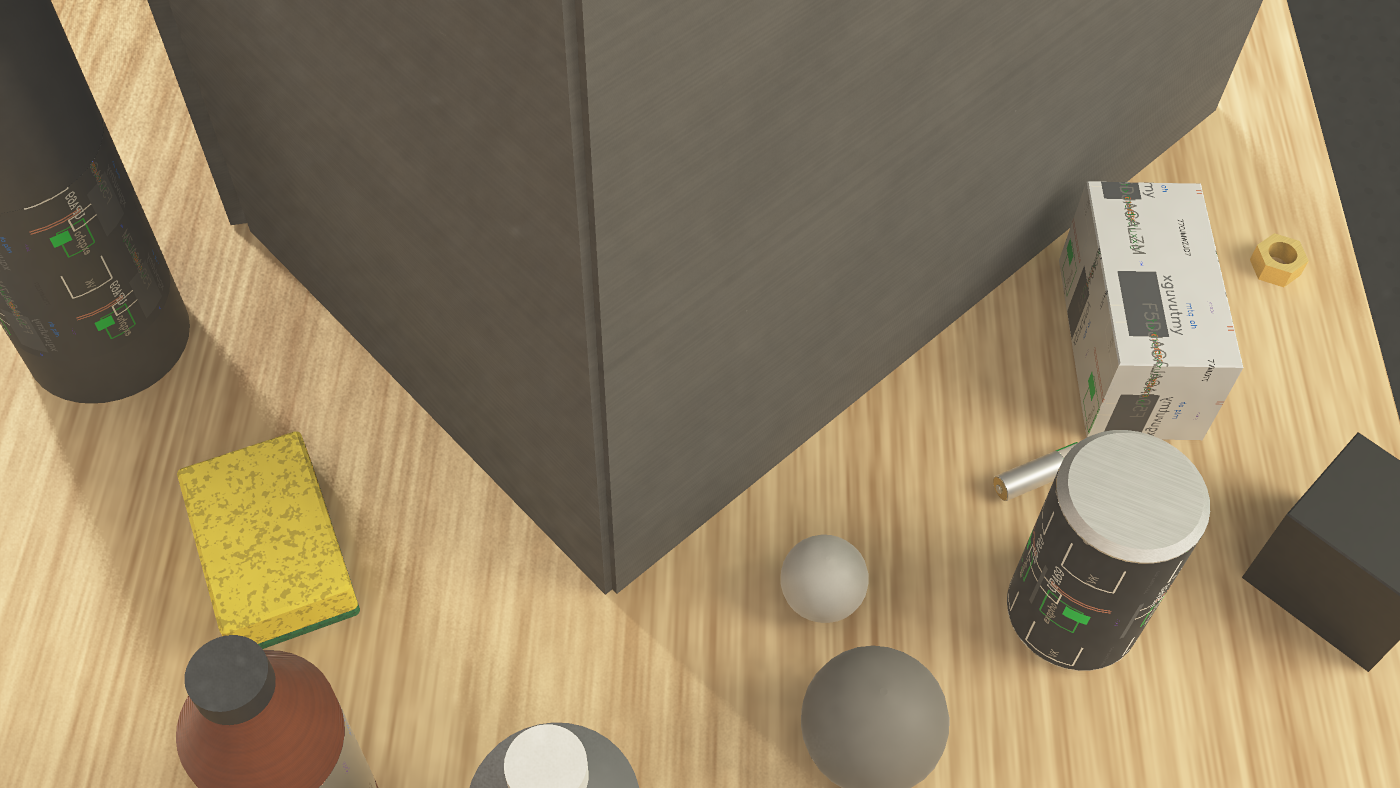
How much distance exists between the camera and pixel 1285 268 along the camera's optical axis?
33.69 inches

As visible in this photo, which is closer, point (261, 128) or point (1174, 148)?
point (261, 128)

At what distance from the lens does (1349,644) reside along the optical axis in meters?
0.731

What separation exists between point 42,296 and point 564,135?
37.2cm

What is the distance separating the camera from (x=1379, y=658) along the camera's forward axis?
721mm

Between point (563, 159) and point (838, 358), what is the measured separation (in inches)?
11.62

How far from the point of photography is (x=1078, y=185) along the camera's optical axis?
0.848 metres

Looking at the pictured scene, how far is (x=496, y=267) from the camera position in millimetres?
596

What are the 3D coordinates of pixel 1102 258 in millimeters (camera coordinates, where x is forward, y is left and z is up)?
(785, -210, 71)

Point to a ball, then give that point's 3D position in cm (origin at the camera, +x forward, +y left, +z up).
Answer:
(824, 578), at (71.1, -5.9, -8.7)

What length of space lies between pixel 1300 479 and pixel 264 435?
54.8cm

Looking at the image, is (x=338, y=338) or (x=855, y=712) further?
(x=338, y=338)

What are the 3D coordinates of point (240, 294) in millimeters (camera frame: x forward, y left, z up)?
(848, 259, 56)

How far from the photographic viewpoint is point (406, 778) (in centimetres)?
69.5

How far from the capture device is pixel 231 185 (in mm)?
845

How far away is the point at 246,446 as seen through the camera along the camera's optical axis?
79.2 cm

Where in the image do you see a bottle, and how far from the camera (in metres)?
(264, 722), 0.560 metres

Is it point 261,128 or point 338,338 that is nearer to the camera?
point 261,128

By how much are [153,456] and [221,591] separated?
11.4 cm
